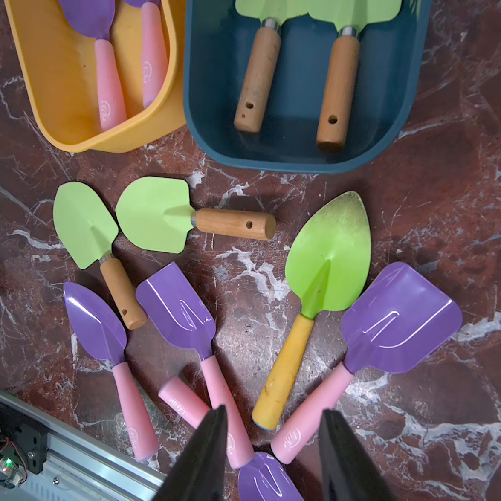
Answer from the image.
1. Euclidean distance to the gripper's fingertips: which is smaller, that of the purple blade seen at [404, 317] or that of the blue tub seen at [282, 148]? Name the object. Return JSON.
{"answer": "purple blade"}
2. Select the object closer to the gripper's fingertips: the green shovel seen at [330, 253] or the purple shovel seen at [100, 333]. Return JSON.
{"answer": "green shovel"}
